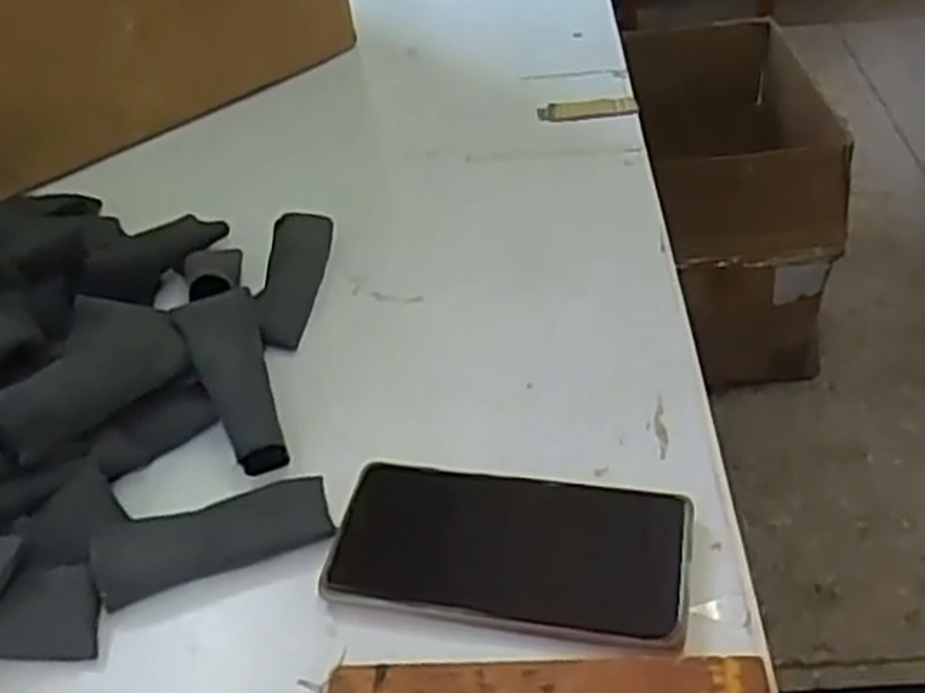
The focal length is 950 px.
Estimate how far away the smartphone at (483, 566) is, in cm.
43.7
